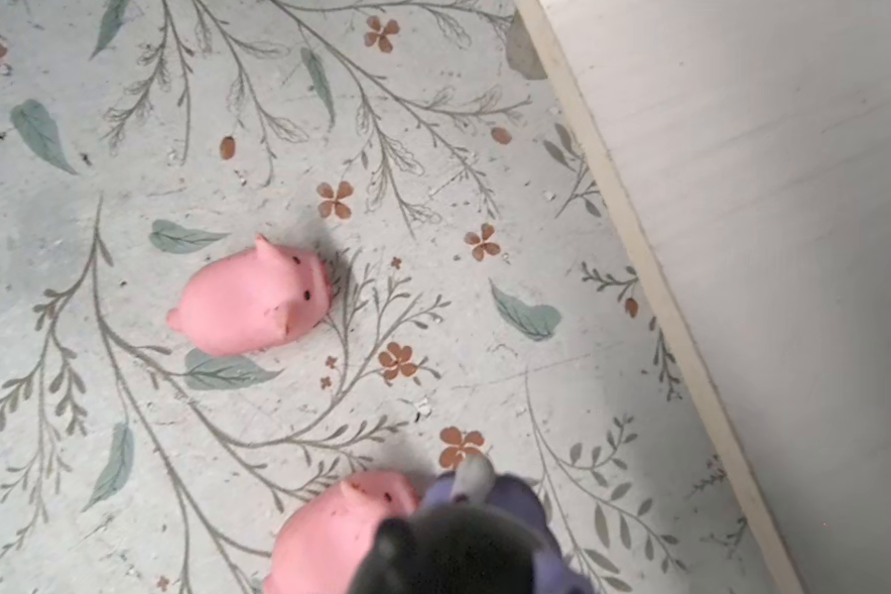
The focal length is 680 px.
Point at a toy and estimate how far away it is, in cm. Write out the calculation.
Position in the image: (252, 304)
Opposite edges: (189, 338), (321, 261)
Size in the image = sqrt((321 - 189)^2 + (338 - 261)^2) = 153 px
True size: about 4.6 cm
Depth = focal length * true size / size in the image = 680 * 4.6 / 153 = 20.4 cm
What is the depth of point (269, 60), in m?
0.250
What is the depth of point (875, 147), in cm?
19.1
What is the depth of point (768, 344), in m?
0.179
